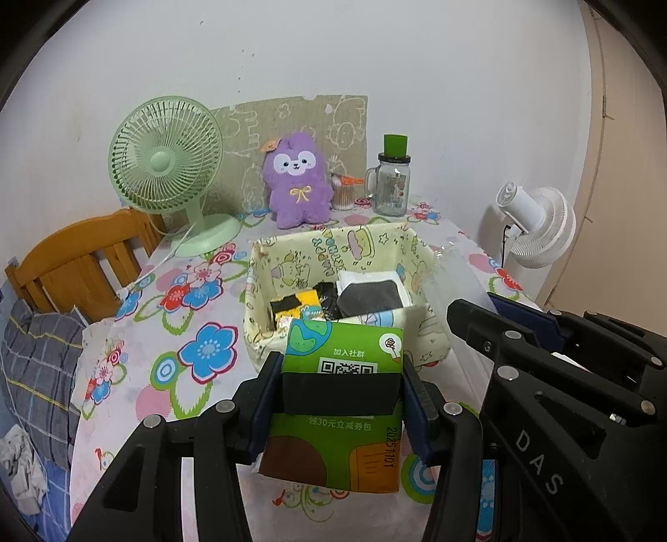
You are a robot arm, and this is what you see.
- closer one? the purple plush seen at (298, 179) / the green tissue pack seen at (342, 421)
- the green tissue pack
- closer one? the dark grey folded cloth seen at (367, 296) / the green desk fan seen at (167, 167)
- the dark grey folded cloth
- closer one? the spot at (243, 231) / the spot at (409, 287)
- the spot at (409, 287)
- closer one? the cream cartoon-print fabric box seen at (334, 246) / the spot at (221, 405)
- the spot at (221, 405)
- closer one? the spot at (281, 147) / the spot at (255, 309)
- the spot at (255, 309)
- The purple plush seen at (298, 179) from the green desk fan seen at (167, 167), distance in m?
- 0.266 m
- Please report the distance between the lens and the spot at (229, 239). Answer in m.
- 0.502 m
- Let me check the distance from the dark grey folded cloth seen at (367, 296) to the cream cartoon-print fabric box seen at (334, 246). Answer in m.
- 0.098 m
